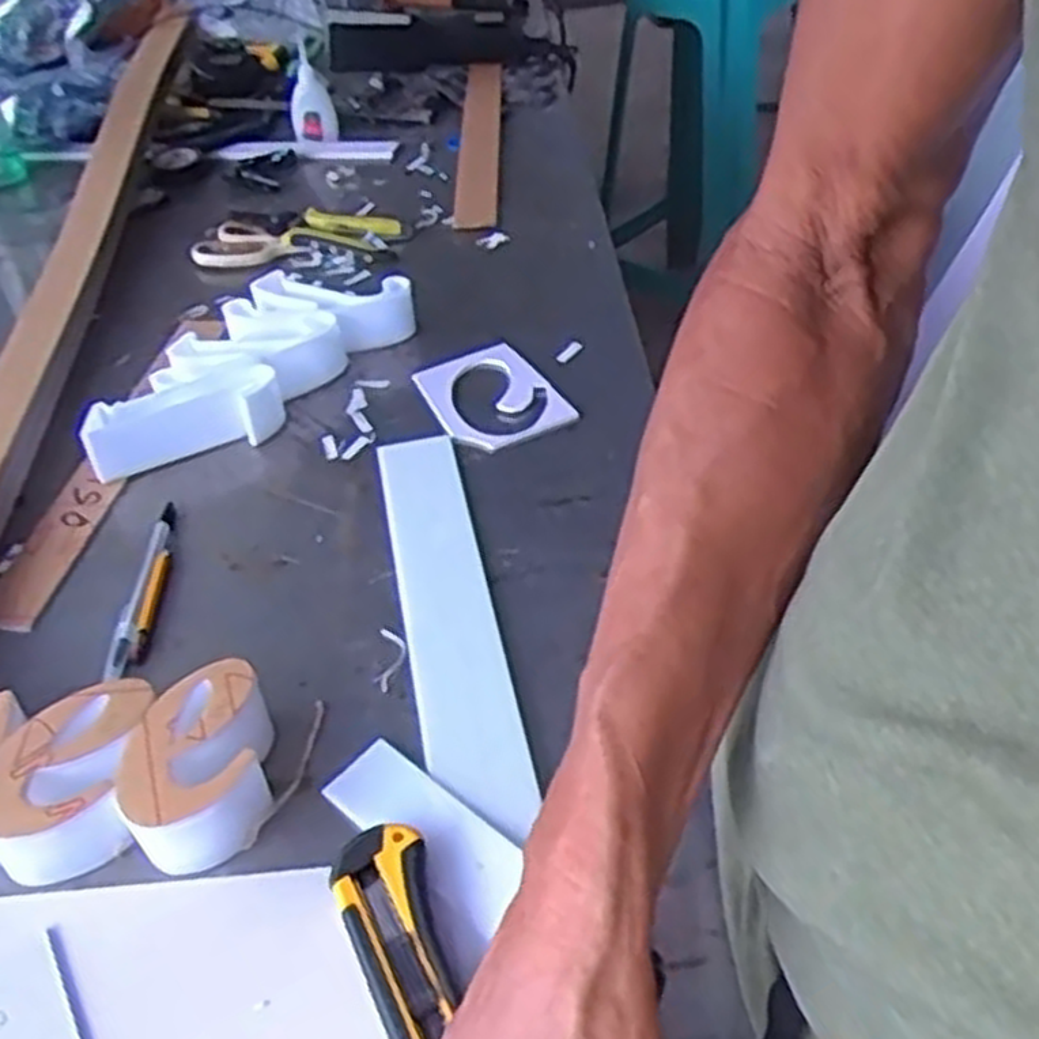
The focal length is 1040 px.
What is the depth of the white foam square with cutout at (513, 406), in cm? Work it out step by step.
Edges: (412, 378), (579, 418)
Real size across the view: about 12.3 cm
Size in the image = sqrt((579 - 412)^2 + (418 - 378)^2) = 172 px
Depth = focal length * real size / size in the image = 1040 * 12.3 / 172 = 74.4 cm
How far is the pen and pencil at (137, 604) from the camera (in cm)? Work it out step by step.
Edges: (170, 502), (119, 678)
Real size across the view: about 10.9 cm
Size in the image = sqrt((170 - 119)^2 + (678 - 502)^2) = 183 px
Depth = focal length * real size / size in the image = 1040 * 10.9 / 183 = 61.9 cm
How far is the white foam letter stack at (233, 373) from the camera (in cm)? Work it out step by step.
Edges: (107, 482), (396, 274)
Real size across the view: about 25.9 cm
Size in the image = sqrt((396 - 107)^2 + (482 - 274)^2) = 356 px
Depth = focal length * real size / size in the image = 1040 * 25.9 / 356 = 75.7 cm
